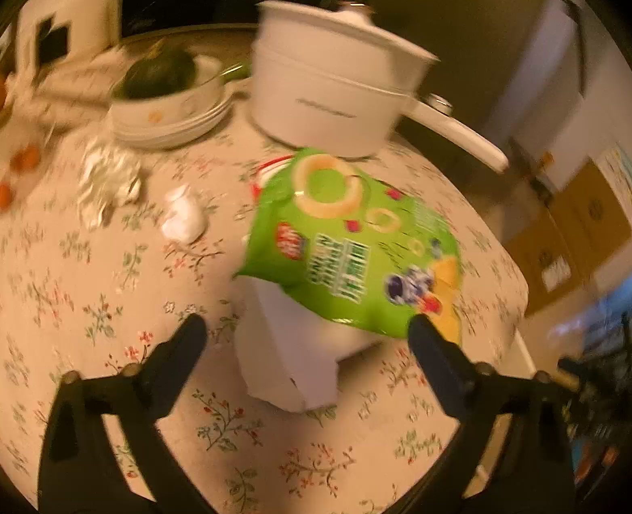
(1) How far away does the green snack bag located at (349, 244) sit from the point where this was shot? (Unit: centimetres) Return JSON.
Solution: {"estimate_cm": 18}
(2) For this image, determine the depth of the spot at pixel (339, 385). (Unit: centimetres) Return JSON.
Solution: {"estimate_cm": 17}
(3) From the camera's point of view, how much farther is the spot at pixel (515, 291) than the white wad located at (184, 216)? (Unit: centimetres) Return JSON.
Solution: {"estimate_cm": 11}
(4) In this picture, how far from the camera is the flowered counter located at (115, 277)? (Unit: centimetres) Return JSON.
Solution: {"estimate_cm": 16}
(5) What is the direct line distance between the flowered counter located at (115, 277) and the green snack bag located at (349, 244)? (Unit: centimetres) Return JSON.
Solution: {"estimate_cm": 20}
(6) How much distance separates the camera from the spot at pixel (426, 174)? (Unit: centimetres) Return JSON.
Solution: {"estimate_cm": 36}
